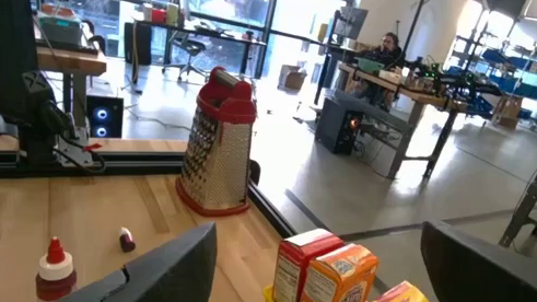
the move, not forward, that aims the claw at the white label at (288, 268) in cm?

Translate 1.8 centimetres to the left and 18.4 centimetres down.

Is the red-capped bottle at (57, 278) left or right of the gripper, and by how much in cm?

23.7 centimetres to the left or so.

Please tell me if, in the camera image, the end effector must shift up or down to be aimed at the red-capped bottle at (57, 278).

Down, in the image.

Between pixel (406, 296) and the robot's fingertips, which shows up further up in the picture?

In the picture, the robot's fingertips appear further up.

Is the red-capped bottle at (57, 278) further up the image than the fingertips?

No.

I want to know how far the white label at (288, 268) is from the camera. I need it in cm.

About 40.7 centimetres.

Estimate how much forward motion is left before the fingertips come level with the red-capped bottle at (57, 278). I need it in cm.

It's 18.5 centimetres.

